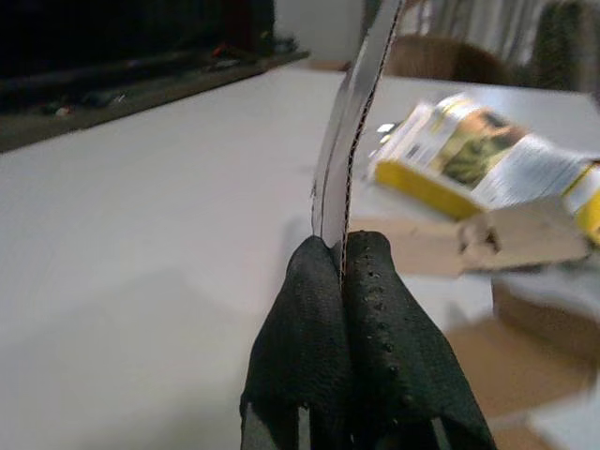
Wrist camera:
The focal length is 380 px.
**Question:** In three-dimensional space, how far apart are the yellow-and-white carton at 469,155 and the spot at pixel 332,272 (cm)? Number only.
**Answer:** 30

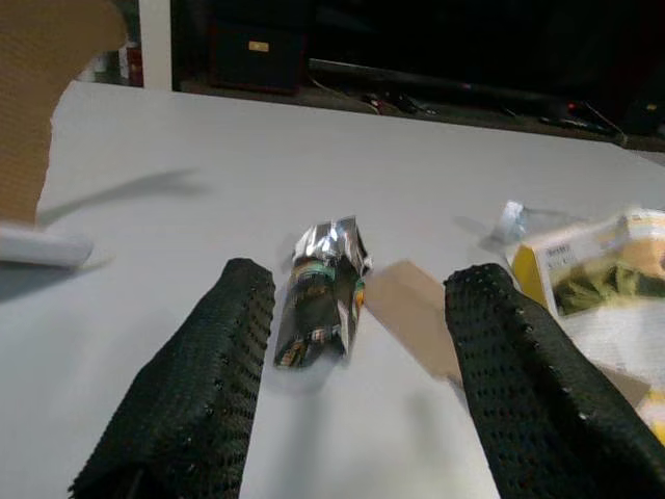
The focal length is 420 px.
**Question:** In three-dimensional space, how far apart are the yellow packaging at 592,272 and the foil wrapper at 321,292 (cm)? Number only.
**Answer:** 17

